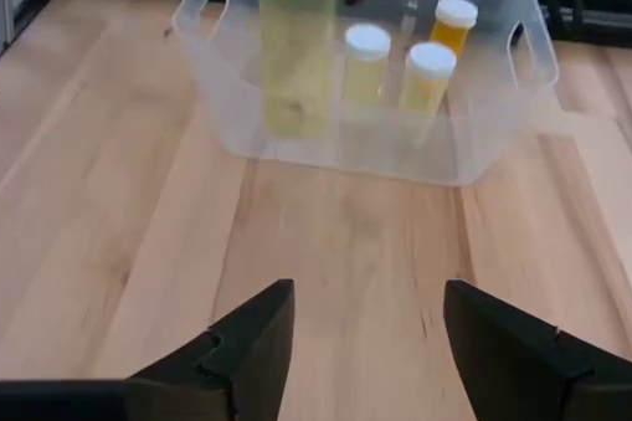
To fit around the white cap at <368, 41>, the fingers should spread 26 mm.
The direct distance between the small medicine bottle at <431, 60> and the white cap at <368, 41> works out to 38 mm.
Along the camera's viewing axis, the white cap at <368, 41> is 229 mm out.
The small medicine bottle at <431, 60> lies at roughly 223 mm from the camera.
